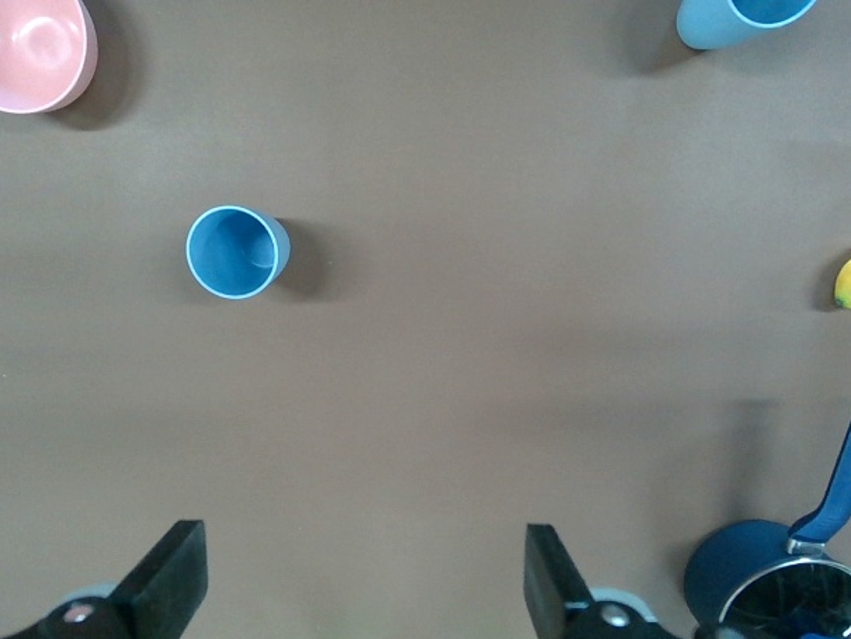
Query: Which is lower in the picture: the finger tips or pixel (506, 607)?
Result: pixel (506, 607)
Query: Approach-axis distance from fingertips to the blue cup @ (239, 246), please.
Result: approx. 15.9 in
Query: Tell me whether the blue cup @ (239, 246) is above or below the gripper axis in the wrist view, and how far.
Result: up 4.3 in
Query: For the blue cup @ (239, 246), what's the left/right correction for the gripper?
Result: left 6.1 in
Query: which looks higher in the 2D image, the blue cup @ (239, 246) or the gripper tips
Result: the blue cup @ (239, 246)
